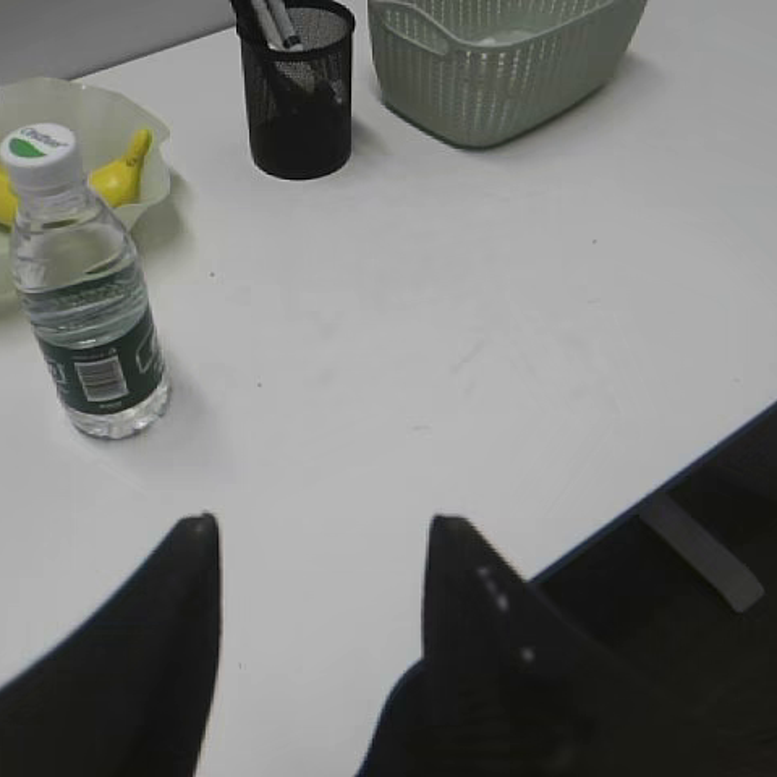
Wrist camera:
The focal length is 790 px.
How wide do my fingers need to spread to hold the bottle near column 84, row 309 in inches? Answer: approx. 2.2in
Estimate the distance from the camera to the bottle near column 84, row 309. [inches] Answer: approx. 14.3in
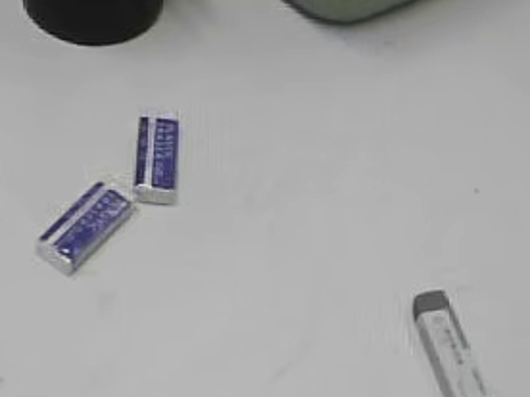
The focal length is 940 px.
How wide do my fingers need to spread to hold the erasers near column 87, row 225 in inches? Answer: approx. 0.9in
Estimate the distance from the camera to the erasers near column 87, row 225. [inches] Answer: approx. 16.6in
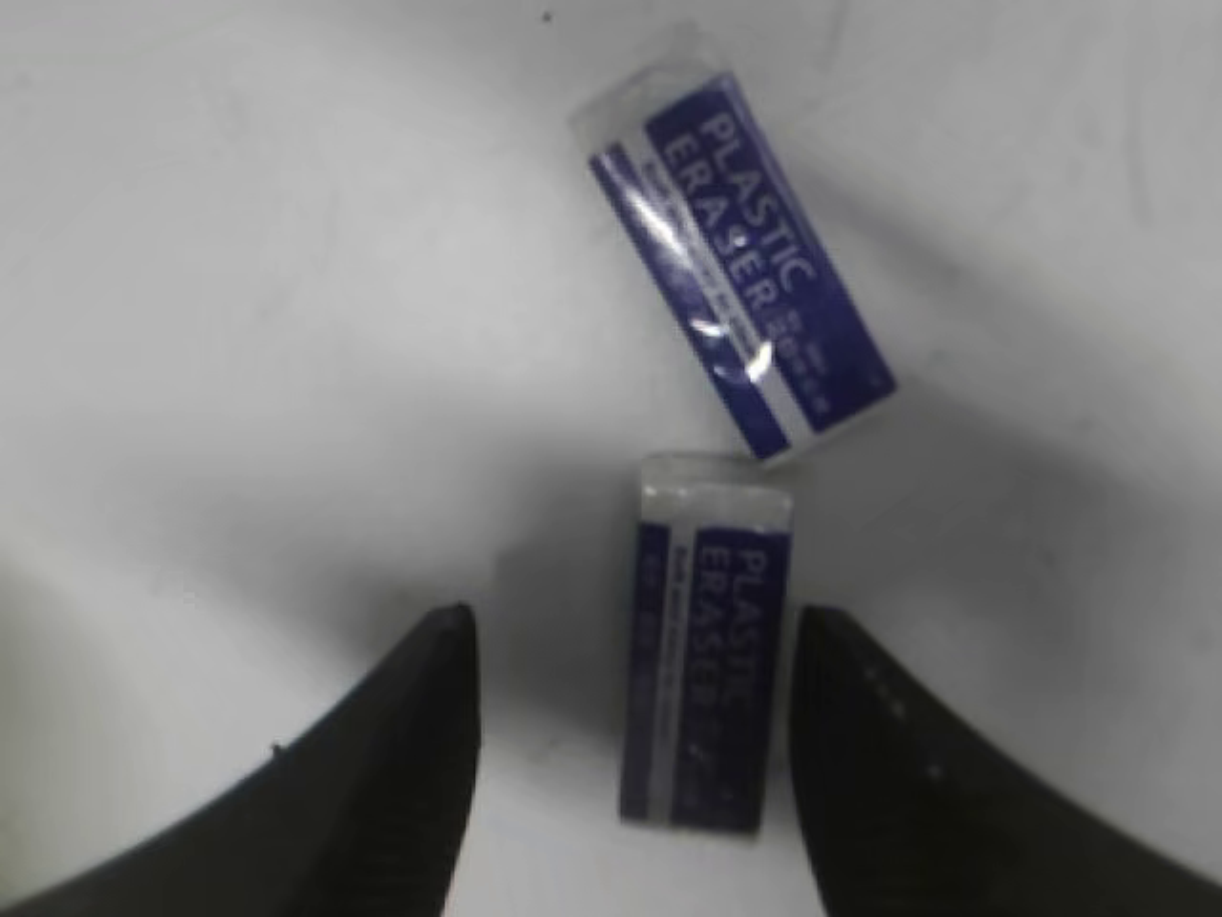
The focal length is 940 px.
How wide do my fingers need to spread to hold the blue-sleeved plastic eraser near column 707, row 660 in inches? Answer: approx. 0.8in
Estimate the distance from the camera to the blue-sleeved plastic eraser near column 707, row 660. [inches] Answer: approx. 4.9in
